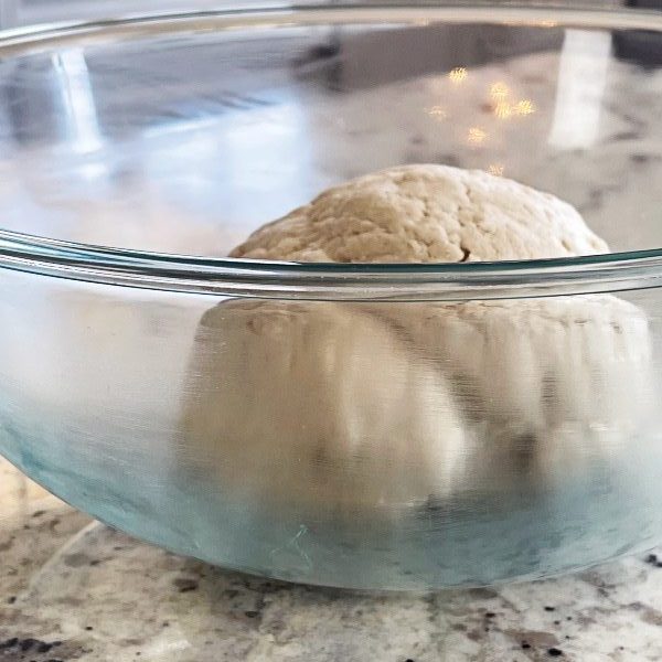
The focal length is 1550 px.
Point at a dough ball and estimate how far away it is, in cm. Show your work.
Location: (426, 222)
Endpoints: (234, 252), (582, 219)
Apparent size = √((582 − 234)² + (252 − 219)²) = 350 px
True size ≈ 12.3 cm
Distance from the camera = focal length × true size / apparent size = 1550 × 12.3 / 350 = 54.5 cm
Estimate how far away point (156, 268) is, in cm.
43.0
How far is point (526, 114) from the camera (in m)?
0.787
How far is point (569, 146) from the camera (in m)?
0.771
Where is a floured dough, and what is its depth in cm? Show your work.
Location: (416, 358)
Endpoints: (191, 394), (644, 321)
Apparent size = √((644 − 191)² + (394 − 321)²) = 459 px
True size ≈ 13.5 cm
Distance from the camera = focal length × true size / apparent size = 1550 × 13.5 / 459 = 45.6 cm
